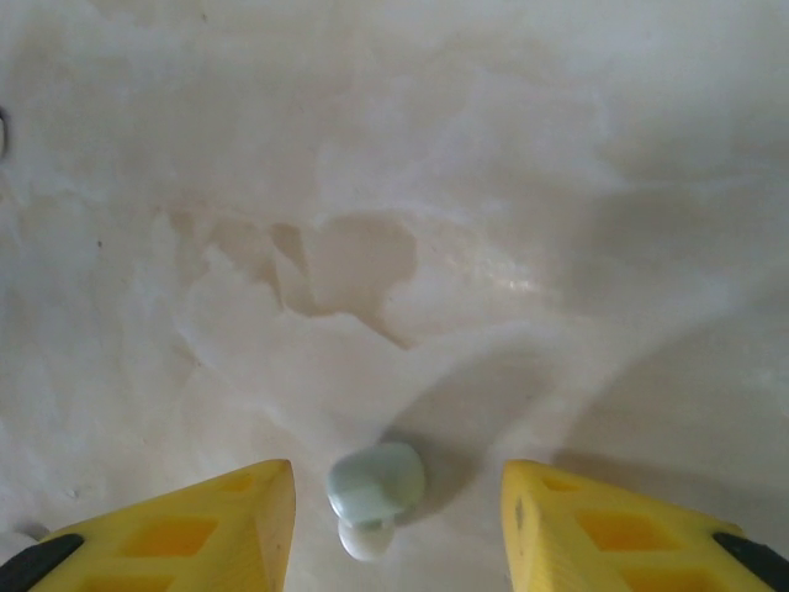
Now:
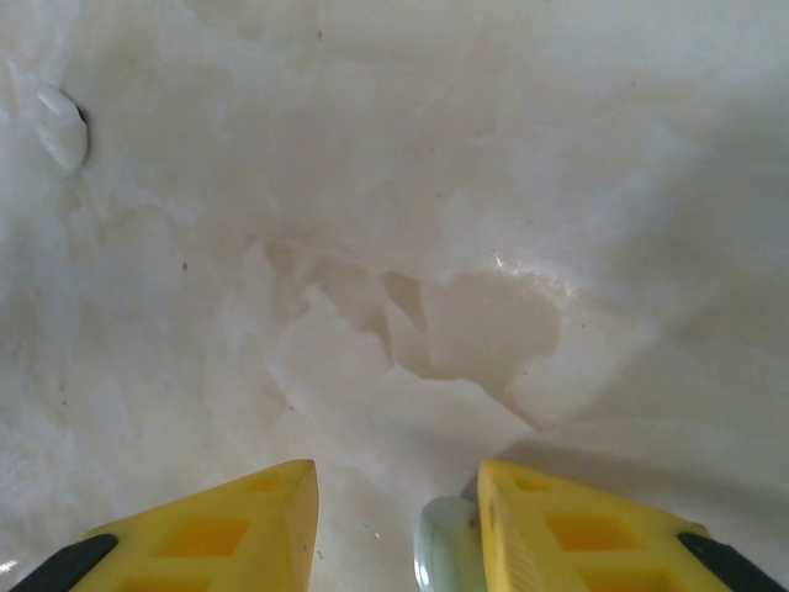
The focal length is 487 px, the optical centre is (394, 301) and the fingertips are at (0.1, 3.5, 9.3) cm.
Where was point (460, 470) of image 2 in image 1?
[346, 396]
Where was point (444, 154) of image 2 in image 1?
[312, 112]
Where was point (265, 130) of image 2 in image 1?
[163, 108]
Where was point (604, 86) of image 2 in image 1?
[435, 38]
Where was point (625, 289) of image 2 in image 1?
[465, 211]
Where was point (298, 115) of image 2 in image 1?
[190, 91]
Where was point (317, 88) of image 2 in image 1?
[205, 64]
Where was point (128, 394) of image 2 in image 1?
[54, 375]
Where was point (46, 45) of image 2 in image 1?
out of view
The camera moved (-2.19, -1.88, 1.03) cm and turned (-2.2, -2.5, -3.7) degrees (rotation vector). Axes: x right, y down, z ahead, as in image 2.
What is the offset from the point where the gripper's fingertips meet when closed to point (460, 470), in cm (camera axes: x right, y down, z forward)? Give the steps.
In image 1: (346, 396)
Lens distortion: small
Corrected for the turn = (346, 396) rotated by (2.2, 2.5, 3.7) degrees = (362, 374)
Shift in x = 362 - 460 = -98 px
Pixels from centre = 362 - 394 = -32 px
Depth = (focal length · move right - pixels from centre · move ahead) / shift = (487 · (-2.19) - (-32) · 1.03) / (-98) = (-1066.53 - (-32.96)) / (-98) = -1033.57 / (-98) = 10.5 cm
Right of the camera = (x - centre x) · depth / focal length = (460 - 394) · 10.5 / 487 = 1.4 cm
Down from the camera = (y - centre y) · depth / focal length = (470 - 301) · 10.5 / 487 = 3.6 cm
From the fingertips = (right, down, depth) - fingertips = (1.4, 3.6, 10.5) - (0.1, 3.5, 9.3) = (1.3, 0.1, 1.2) cm
Would closing now pinch that exact spot? maybe
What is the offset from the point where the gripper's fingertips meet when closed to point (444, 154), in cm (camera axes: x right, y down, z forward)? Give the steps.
In image 1: (312, 112)
Lens distortion: small
Corrected for the turn = (312, 112) rotated by (2.2, 2.5, 3.7) degrees = (346, 87)
Shift in x = 346 - 444 = -98 px
Pixels from centre = 346 - 394 = -48 px
Depth = (focal length · move right - pixels from centre · move ahead) / shift = (487 · (-2.19) - (-48) · 1.03) / (-98) = (-1066.53 - (-49.44)) / (-98) = -1017.09 / (-98) = 10.4 cm
Right of the camera = (x - centre x) · depth / focal length = (444 - 394) · 10.4 / 487 = 1.1 cm
Down from the camera = (y - centre y) · depth / focal length = (154 - 301) · 10.4 / 487 = -3.1 cm
From the fingertips = (right, down, depth) - fingertips = (1.1, -3.1, 10.4) - (0.1, 3.5, 9.3) = (1.0, -6.6, 1.1) cm
Would closing now pinch that exact spot? no
